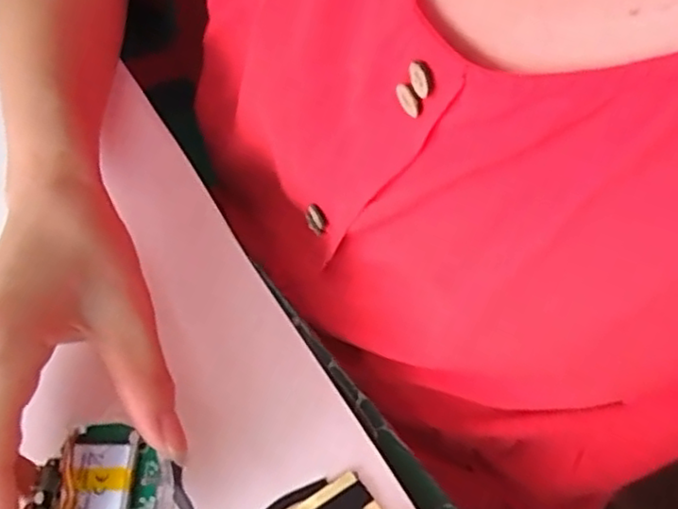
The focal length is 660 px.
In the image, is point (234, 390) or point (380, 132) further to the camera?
point (234, 390)

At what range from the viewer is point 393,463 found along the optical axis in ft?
0.978

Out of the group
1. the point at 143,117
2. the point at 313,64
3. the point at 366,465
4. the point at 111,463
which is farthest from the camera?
the point at 143,117

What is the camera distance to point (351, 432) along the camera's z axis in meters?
0.298

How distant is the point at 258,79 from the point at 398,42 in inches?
3.49

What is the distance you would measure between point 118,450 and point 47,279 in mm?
68

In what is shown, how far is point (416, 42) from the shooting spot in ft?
0.723

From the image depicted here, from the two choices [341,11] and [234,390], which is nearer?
[341,11]

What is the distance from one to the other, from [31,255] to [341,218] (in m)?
0.127

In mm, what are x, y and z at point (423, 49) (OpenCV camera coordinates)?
(26, -66, 219)

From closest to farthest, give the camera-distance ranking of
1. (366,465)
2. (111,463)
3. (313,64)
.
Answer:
(111,463), (313,64), (366,465)

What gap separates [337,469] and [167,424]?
0.284 ft

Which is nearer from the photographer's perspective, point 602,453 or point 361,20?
point 361,20

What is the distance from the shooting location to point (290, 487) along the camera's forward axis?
0.285 metres

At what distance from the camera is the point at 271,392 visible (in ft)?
1.004

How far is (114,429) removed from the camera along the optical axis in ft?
0.796

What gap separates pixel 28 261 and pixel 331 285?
14.3cm

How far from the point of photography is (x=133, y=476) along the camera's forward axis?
232 mm

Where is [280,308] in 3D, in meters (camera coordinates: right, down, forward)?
(-0.029, 0.026, 0.323)

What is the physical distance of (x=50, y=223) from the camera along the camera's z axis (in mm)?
243

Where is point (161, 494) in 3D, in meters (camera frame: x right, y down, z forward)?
(-0.063, 0.085, 0.228)

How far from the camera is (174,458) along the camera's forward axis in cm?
23.5

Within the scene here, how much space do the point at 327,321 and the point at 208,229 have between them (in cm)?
7.9
